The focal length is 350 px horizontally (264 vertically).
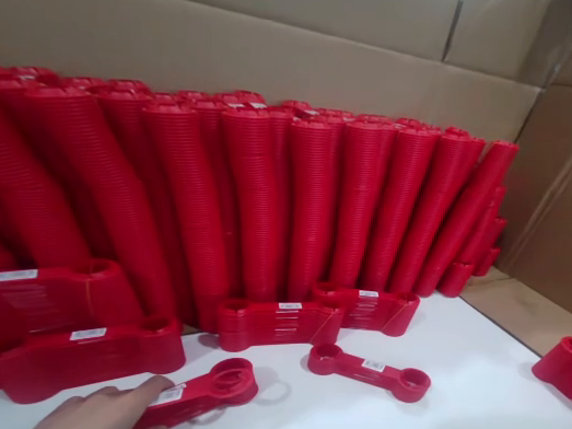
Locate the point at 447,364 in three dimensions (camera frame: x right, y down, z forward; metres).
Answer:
(0.210, 0.261, 0.386)

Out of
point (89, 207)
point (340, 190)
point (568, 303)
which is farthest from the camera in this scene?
point (568, 303)

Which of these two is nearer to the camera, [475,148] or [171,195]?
[171,195]

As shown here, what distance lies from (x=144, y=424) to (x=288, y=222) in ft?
0.949

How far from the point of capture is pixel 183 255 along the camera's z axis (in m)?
0.422

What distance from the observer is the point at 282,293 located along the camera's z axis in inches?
19.06

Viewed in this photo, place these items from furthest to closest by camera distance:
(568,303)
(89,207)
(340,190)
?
(568,303) > (340,190) > (89,207)

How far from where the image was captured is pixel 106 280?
34.7cm

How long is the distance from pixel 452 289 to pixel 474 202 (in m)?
0.210

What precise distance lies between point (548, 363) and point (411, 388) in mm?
205

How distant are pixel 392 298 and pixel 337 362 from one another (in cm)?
13.0

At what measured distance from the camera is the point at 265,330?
1.377 feet

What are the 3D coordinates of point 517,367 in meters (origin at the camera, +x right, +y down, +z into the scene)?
(0.308, 0.269, 0.368)

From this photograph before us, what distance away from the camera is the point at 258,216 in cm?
41.1

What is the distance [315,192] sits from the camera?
0.413m

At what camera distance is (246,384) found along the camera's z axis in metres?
0.289

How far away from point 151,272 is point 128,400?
0.540ft

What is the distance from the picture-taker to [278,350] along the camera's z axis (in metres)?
0.421

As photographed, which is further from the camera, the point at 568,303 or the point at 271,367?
the point at 568,303

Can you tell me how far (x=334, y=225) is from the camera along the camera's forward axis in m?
0.451

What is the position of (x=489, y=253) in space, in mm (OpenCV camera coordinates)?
(390, 91, 596)

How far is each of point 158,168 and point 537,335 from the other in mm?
582

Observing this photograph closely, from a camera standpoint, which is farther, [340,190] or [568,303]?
[568,303]
